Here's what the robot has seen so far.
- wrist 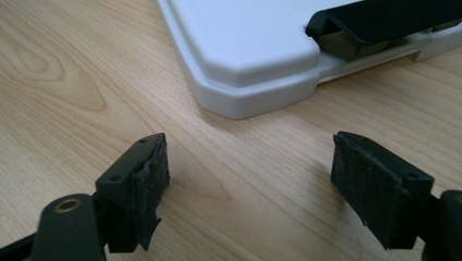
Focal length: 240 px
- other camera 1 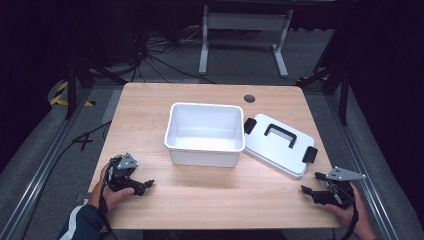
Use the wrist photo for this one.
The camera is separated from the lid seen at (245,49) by 10.4 centimeters.
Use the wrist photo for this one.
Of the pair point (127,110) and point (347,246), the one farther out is point (127,110).
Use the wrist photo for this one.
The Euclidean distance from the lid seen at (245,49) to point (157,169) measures 6.3 centimeters.
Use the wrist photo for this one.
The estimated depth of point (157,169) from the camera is 7.9 centimeters.
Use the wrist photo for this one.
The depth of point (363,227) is 9.6 centimeters.
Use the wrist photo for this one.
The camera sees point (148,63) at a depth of 13.9 centimeters.
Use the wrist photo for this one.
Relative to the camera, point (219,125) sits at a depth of 11.9 centimeters.
